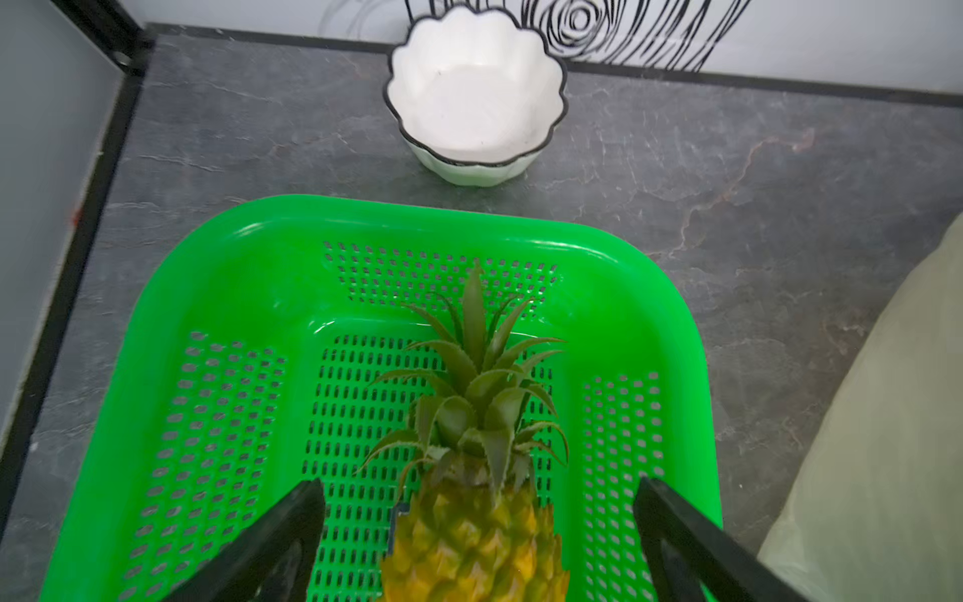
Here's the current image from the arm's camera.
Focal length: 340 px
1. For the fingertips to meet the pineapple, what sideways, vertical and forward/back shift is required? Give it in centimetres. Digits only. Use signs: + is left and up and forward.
(0.1, -5.9, 2.2)
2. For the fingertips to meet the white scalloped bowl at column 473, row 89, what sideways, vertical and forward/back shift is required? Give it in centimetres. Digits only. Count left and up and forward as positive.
(0.4, 11.3, 28.3)
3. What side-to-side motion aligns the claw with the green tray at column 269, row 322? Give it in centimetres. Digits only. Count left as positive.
12.7
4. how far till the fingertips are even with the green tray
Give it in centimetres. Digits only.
11.6
